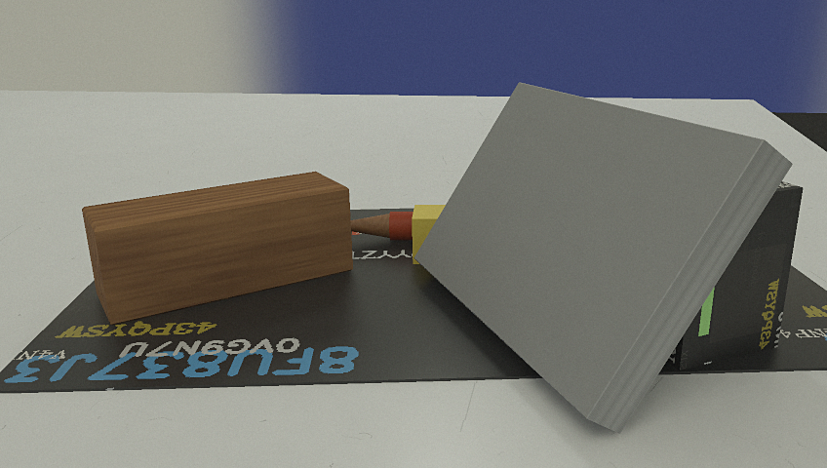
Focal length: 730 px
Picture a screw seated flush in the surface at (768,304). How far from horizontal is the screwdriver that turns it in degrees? 0 degrees.
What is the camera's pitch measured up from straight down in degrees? 71 degrees.
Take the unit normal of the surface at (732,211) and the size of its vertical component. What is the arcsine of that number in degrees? 0 degrees.
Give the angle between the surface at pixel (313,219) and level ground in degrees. 90 degrees.
